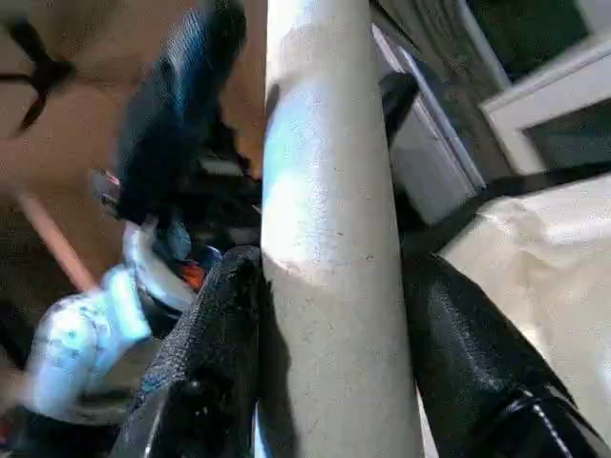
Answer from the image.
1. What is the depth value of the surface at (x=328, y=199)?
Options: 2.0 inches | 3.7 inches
3.7 inches
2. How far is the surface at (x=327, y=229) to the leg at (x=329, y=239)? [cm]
0.3 centimeters
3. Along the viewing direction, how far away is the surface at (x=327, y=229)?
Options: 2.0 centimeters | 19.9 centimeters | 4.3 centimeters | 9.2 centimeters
9.2 centimeters
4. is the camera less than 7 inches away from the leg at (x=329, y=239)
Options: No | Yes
Yes
